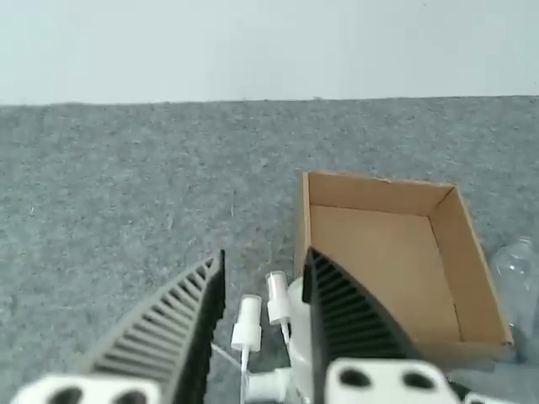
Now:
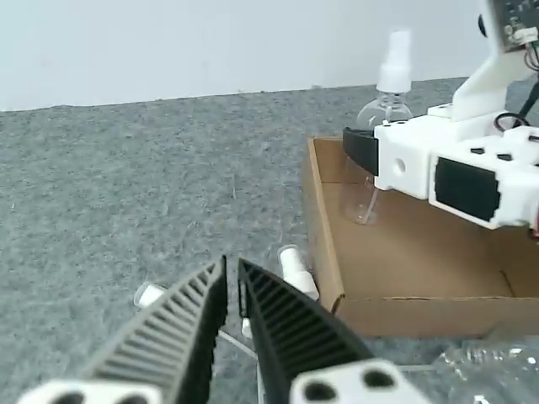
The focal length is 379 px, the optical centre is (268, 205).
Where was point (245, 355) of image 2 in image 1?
[231, 365]
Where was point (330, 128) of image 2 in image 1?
[326, 146]
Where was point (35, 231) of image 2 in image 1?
[54, 237]
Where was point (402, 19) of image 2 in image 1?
[405, 43]
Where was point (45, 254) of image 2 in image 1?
[64, 260]
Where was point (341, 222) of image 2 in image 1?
[324, 247]
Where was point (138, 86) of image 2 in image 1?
[147, 89]
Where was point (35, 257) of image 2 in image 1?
[55, 263]
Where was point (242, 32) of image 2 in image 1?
[250, 46]
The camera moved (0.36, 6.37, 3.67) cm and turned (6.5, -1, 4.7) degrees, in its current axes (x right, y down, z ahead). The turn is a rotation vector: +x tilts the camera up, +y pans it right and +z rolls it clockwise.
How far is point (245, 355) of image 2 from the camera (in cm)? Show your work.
In image 1: (231, 365)
Lens distortion: small
Without the rotation = (231, 365) rotated by (-6.5, 1, -4.7) degrees = (252, 421)
Shift in y = 421 - 355 = 66 px
Pixels from centre = 421 - 205 = 216 px
Depth = (focal length · move down - pixels from centre · move ahead) / shift = (379 · 6.37 - 216 · 3.67) / 66 = (2414.23 - 792.72) / 66 = 1621.51 / 66 = 24.6 cm
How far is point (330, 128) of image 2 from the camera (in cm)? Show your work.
In image 1: (326, 146)
Lens distortion: small
Without the rotation = (326, 146) rotated by (-6.5, 1, -4.7) degrees = (329, 185)
Shift in y = 185 - 128 = 57 px
Pixels from centre = 185 - 205 = -20 px
Depth = (focal length · move down - pixels from centre · move ahead) / shift = (379 · 6.37 - (-20) · 3.67) / 57 = (2414.23 - (-73.4)) / 57 = 2487.63 / 57 = 43.6 cm
